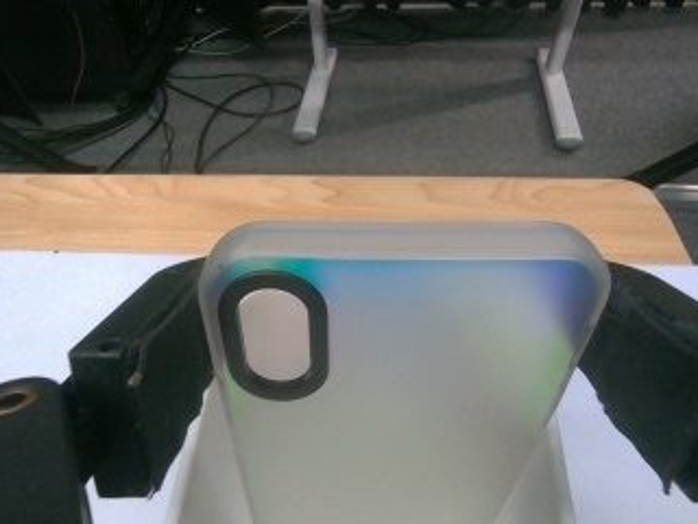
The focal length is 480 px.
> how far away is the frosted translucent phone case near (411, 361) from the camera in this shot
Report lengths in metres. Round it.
0.08 m
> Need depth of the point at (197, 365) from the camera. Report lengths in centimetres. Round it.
8 cm
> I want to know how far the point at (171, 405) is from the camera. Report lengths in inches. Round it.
3 in
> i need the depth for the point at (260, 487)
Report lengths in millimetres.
96 mm
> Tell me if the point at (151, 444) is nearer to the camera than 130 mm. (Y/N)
Y
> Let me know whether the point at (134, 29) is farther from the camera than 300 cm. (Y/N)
N
